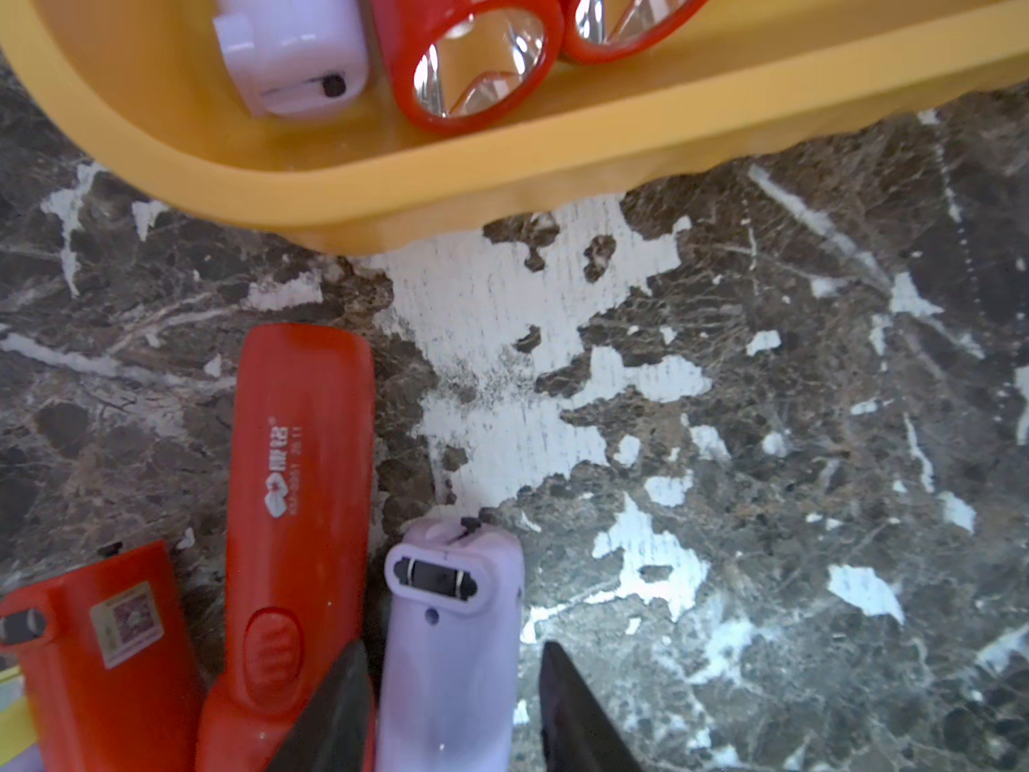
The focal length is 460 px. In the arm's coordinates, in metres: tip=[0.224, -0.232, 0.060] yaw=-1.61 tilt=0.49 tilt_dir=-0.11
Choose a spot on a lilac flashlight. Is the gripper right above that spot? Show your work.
Lilac flashlight: pixel (452, 586)
Spot straight below the gripper: (451, 629)
Gap right in the picture ≈ 0.001 m
Gap up in the picture ≈ 0.010 m
Picture right, in the arm's axes = (cos(yaw), sin(yaw)) = (cos(-1.61), sin(-1.61)) = (-0.039, -0.999)
Picture up, in the arm's axes = (-sin(yaw), cos(yaw)) = (0.999, -0.039)
Move = gap right × picture right + gap up × picture up = 0.001 × (-0.039, -0.999) + 0.010 × (0.999, -0.039) = (0.010, -0.001) m
Goal = tip + move = (0.224, -0.232) + (0.010, -0.001) = (0.234, -0.233) m
Length of the move = √(0.010² + (-0.001)²) = 0.010 m
Lined up (within 0.02 m)? 0.010 < 0.02, so yes
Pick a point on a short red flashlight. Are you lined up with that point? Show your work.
Short red flashlight: pixel (104, 655)
Spot straight below the gripper: (451, 629)
Gap right in the picture ≈ -0.085 m
Gap up in the picture ≈ -0.006 m
Picture right, in the arm's axes = (cos(yaw), sin(yaw)) = (cos(-1.61), sin(-1.61)) = (-0.039, -0.999)
Picture up, in the arm's axes = (-sin(yaw), cos(yaw)) = (0.999, -0.039)
Move = gap right × picture right + gap up × picture up = -0.085 × (-0.039, -0.999) + (-0.006) × (0.999, -0.039) = (-0.003, 0.085) m
Goal = tip + move = (0.224, -0.232) + (-0.003, 0.085) = (0.221, -0.147) m
Length of the move = √((-0.003)² + 0.085²) = 0.085 m
Lined up (within 0.02 m)? 0.085 ≥ 0.02, so no
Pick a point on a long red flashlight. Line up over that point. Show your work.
Long red flashlight: pixel (301, 450)
Spot straight below the gripper: (451, 629)
Gap right in the picture ≈ -0.035 m
Gap up in the picture ≈ 0.041 m
Picture right, in the arm's axes = (cos(yaw), sin(yaw)) = (cos(-1.61), sin(-1.61)) = (-0.039, -0.999)
Picture up, in the arm's axes = (-sin(yaw), cos(yaw)) = (0.999, -0.039)
Move = gap right × picture right + gap up × picture up = -0.035 × (-0.039, -0.999) + 0.041 × (0.999, -0.039) = (0.042, 0.033) m
Goal = tip + move = (0.224, -0.232) + (0.042, 0.033) = (0.266, -0.199) m
Length of the move = √(0.042² + 0.033²) = 0.053 m
Lined up already (within 0.02 m)? 0.053 ≥ 0.02, so no
